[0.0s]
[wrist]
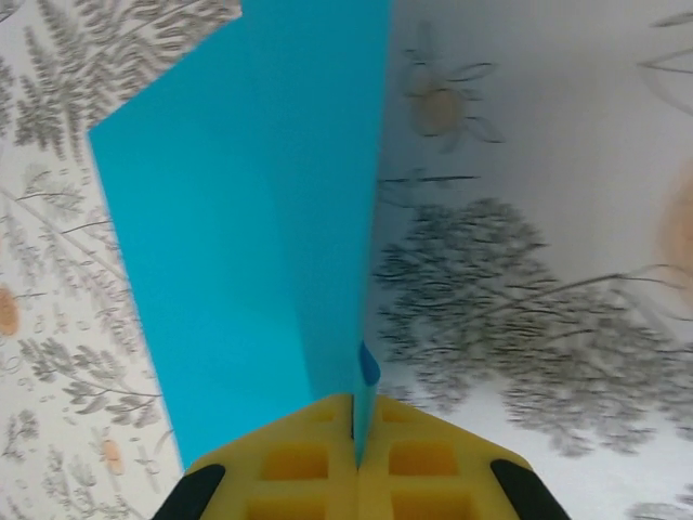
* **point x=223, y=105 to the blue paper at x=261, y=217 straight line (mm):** 40
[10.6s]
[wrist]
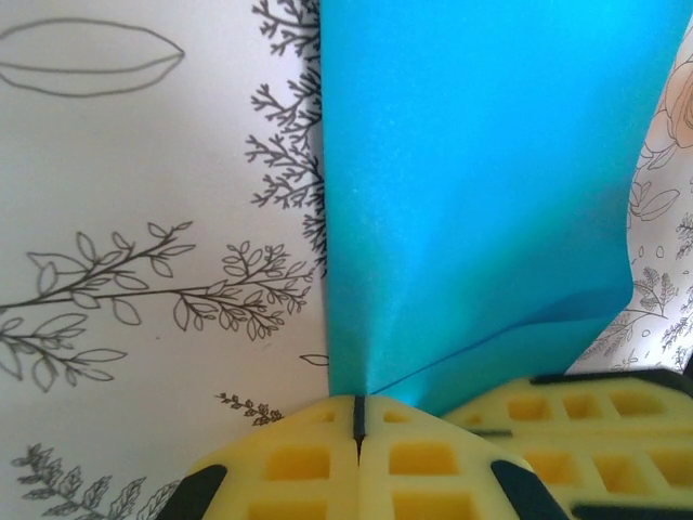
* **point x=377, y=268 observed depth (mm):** 83
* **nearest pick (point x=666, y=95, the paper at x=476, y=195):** paper at x=476, y=195
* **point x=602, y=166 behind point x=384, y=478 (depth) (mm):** 49
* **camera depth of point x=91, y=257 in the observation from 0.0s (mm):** 189
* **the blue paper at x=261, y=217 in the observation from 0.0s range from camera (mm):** 141
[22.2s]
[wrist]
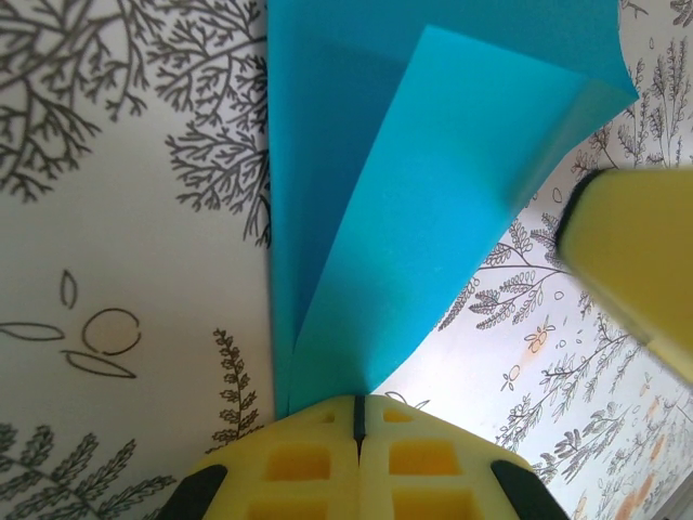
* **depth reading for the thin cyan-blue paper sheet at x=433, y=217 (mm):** 89
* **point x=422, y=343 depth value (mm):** 104
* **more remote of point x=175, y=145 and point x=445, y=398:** point x=445, y=398
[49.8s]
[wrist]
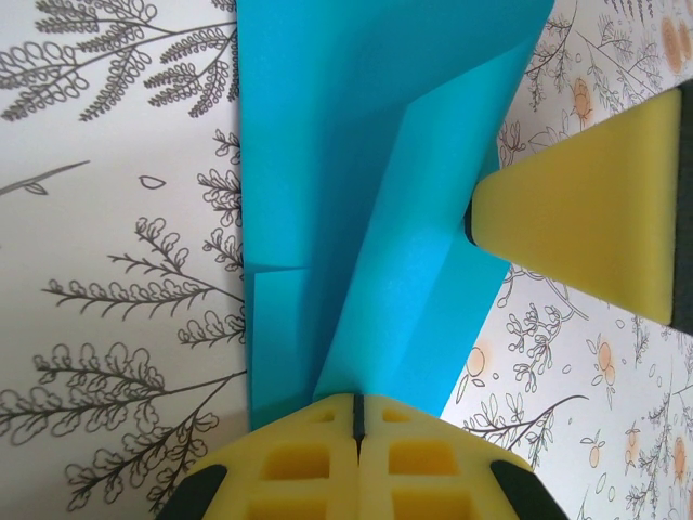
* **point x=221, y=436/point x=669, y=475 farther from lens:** point x=669, y=475
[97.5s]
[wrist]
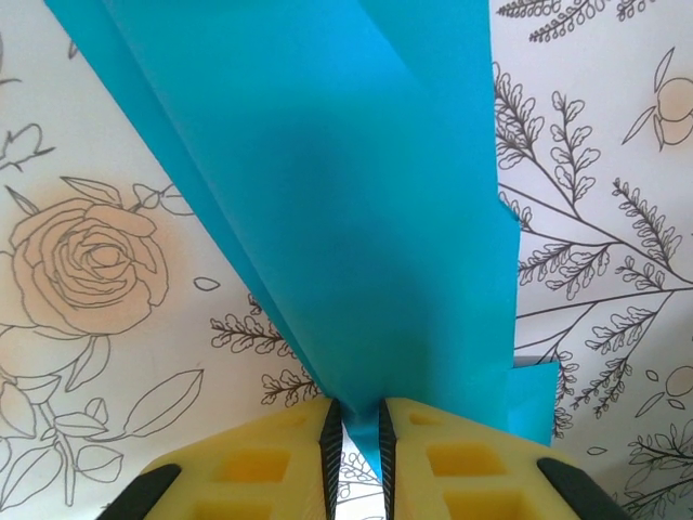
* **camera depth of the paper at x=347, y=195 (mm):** 77
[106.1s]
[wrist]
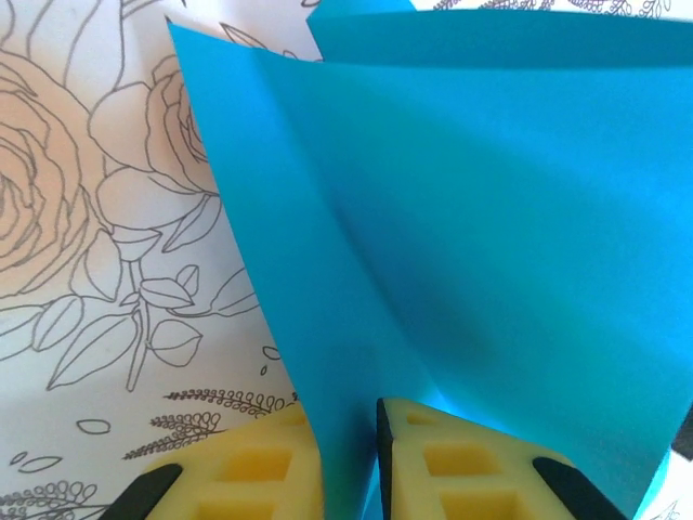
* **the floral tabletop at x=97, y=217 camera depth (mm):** 71
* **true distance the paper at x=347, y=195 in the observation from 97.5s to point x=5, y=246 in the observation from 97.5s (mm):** 61
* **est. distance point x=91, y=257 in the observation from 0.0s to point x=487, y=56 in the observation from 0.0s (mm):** 180
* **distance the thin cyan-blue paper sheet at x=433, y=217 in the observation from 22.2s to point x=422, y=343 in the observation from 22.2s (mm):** 33
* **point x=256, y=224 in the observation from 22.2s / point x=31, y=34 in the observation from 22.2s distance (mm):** 36
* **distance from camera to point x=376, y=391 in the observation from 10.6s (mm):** 95
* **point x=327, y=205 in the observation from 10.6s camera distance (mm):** 73
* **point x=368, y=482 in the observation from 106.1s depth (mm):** 85
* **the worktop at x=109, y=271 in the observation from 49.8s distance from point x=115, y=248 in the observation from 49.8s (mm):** 4
